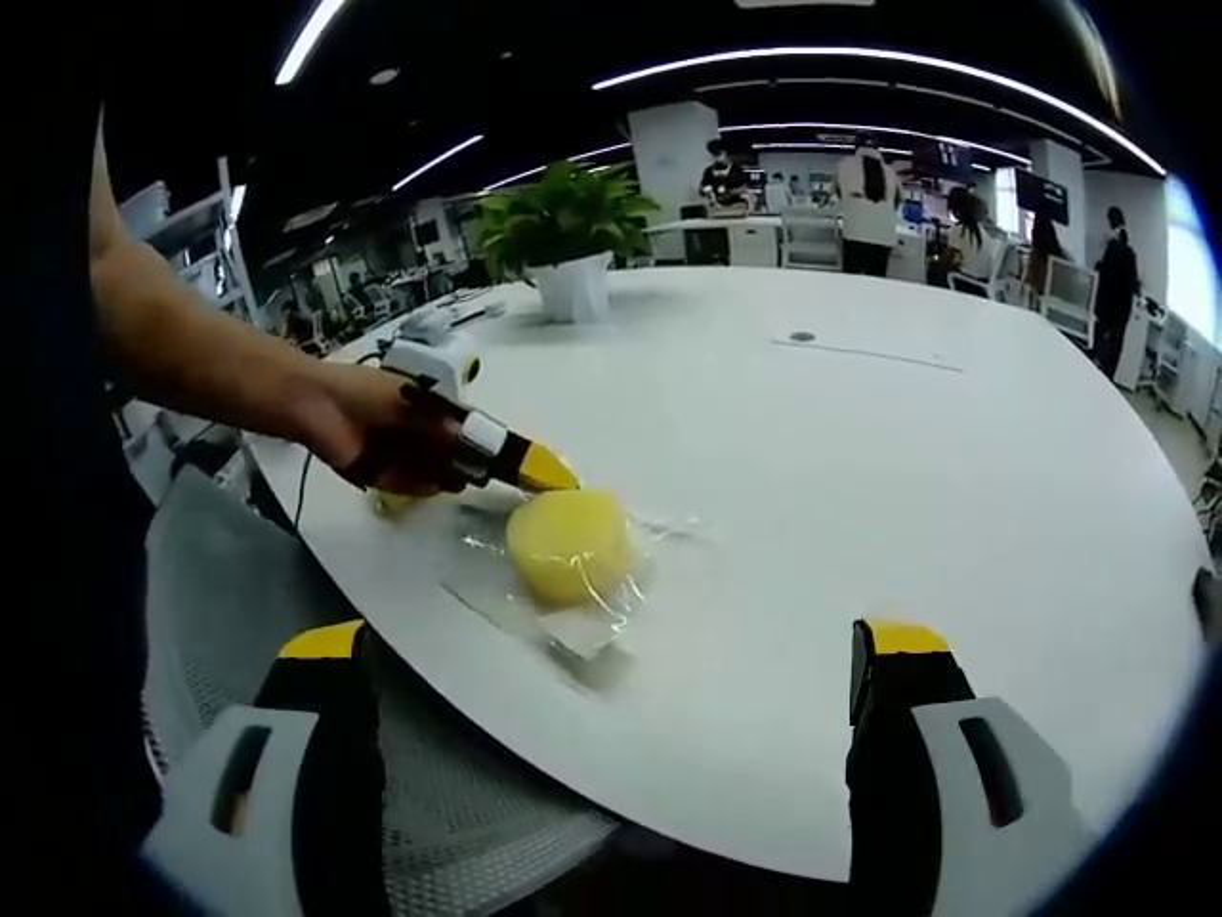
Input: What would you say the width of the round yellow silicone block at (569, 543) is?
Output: 7.4cm
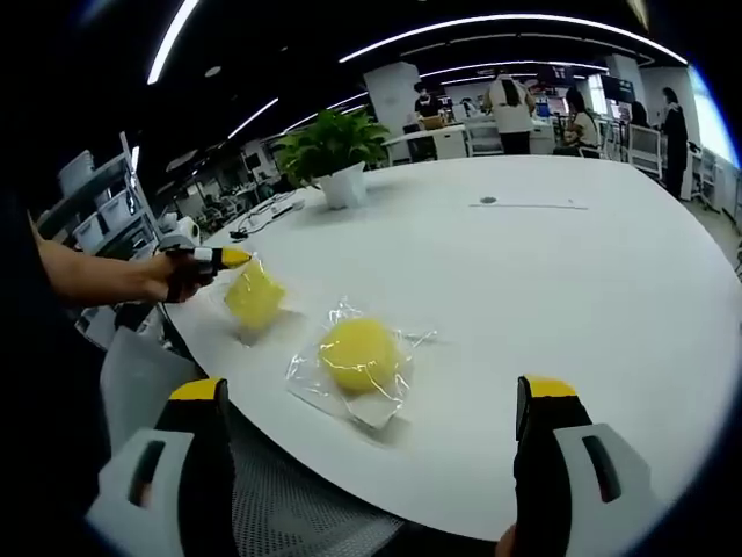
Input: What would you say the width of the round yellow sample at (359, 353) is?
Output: 7.1cm
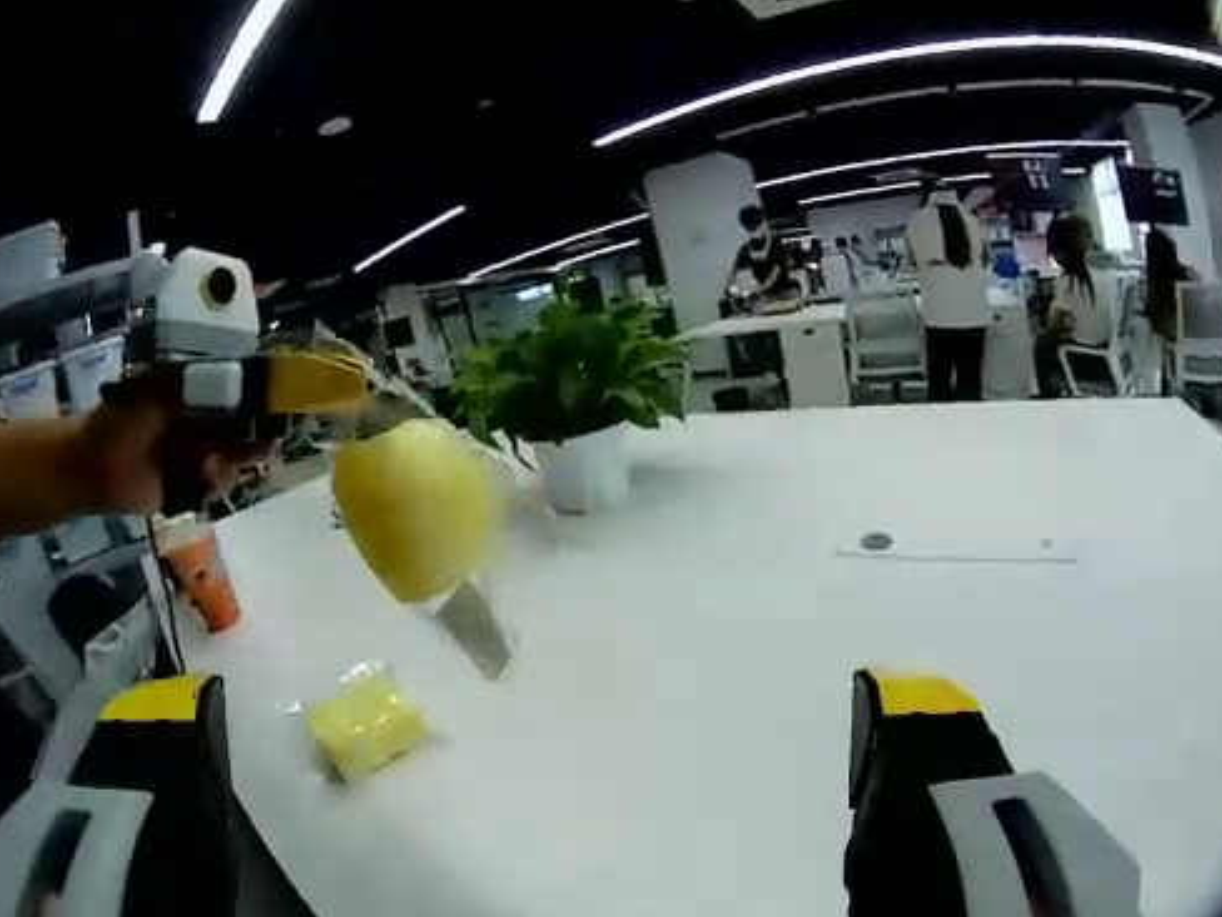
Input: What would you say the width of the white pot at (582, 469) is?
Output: 13.3cm
